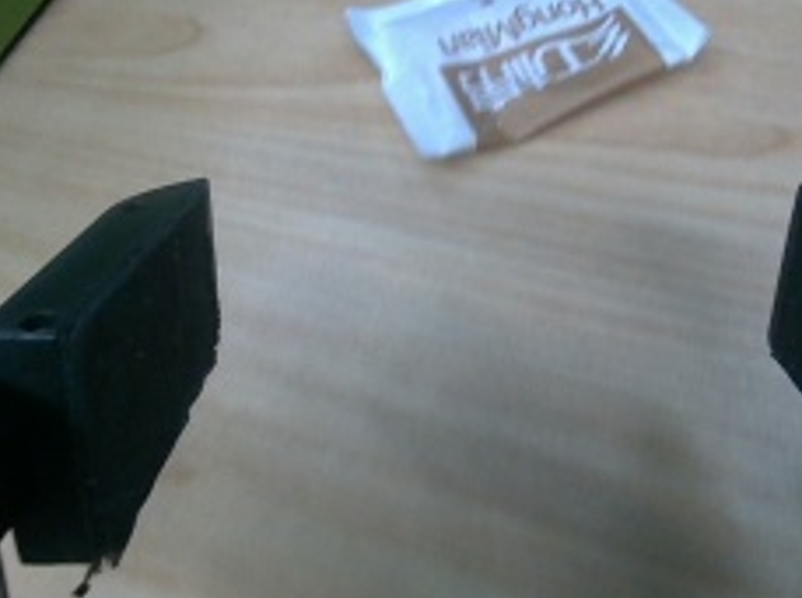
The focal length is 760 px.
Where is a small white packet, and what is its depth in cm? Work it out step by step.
Location: (506, 47)
Edge pixels: (387, 89), (672, 3)
Size in the image = √((672 − 387)² + (89 − 3)²) = 298 px
True size ≈ 6.8 cm
Distance = focal length × true size / size in the image = 760 × 6.8 / 298 = 17.3 cm
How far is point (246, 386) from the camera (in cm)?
13.6
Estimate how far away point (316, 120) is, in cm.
16.8
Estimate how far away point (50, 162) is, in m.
0.170
